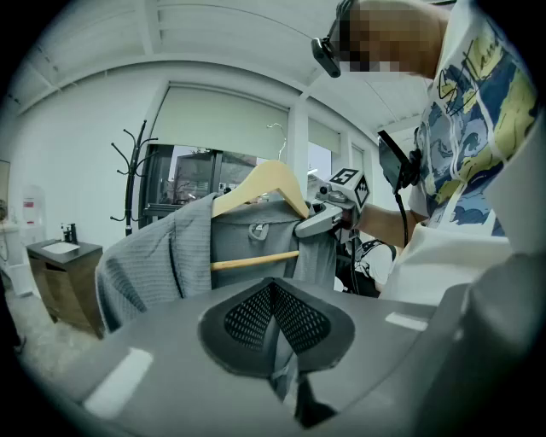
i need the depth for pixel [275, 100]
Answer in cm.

125.4 cm.

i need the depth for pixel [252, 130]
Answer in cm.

123.4 cm.

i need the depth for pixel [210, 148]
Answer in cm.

110.5 cm.

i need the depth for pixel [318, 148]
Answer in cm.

175.5 cm.

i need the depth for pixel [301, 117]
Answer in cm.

130.9 cm.

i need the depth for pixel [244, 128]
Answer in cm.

120.0 cm.

